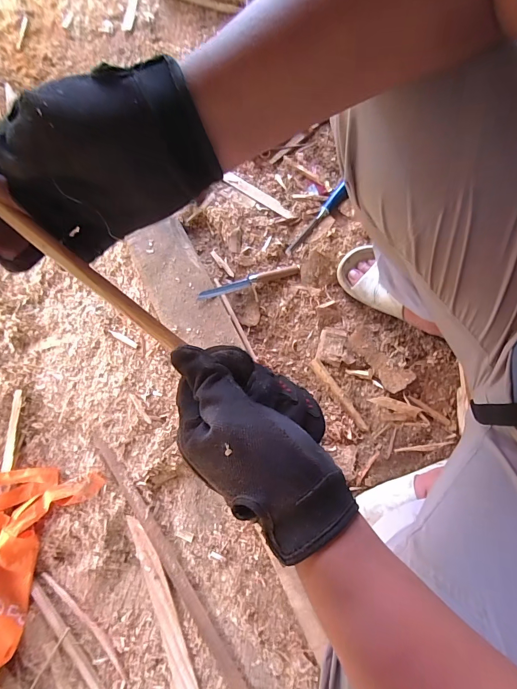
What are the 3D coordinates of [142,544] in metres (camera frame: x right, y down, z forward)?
(-0.216, 0.378, 0.677)

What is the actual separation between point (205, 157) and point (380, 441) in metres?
0.593

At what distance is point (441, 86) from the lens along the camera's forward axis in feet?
0.885

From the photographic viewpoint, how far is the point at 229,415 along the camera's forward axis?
0.206 m

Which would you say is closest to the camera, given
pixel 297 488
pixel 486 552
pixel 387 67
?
pixel 297 488

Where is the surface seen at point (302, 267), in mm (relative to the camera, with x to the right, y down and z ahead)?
(95, -157, 730)

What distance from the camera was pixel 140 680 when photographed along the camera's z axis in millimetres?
625

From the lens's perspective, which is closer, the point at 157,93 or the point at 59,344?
the point at 157,93

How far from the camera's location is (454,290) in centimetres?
37.1

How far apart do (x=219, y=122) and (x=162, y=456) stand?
61.3 cm

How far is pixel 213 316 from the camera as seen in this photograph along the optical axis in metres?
0.691

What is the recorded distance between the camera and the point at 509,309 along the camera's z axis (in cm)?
36.1

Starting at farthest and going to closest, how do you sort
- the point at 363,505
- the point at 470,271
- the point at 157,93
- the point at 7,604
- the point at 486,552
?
the point at 7,604
the point at 363,505
the point at 470,271
the point at 486,552
the point at 157,93

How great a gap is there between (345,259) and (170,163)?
20.99 inches

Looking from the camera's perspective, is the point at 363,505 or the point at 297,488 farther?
the point at 363,505

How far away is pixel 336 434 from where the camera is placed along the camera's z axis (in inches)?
26.23

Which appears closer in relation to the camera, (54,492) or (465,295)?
(465,295)

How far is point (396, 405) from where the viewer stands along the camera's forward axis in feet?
2.153

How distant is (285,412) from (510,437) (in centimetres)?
29.4

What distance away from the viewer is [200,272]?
71.3cm

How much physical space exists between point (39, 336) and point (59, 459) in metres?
0.267

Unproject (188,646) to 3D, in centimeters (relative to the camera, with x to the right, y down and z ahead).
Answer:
(-12.2, 53.8, 62.8)

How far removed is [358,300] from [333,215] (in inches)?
7.33
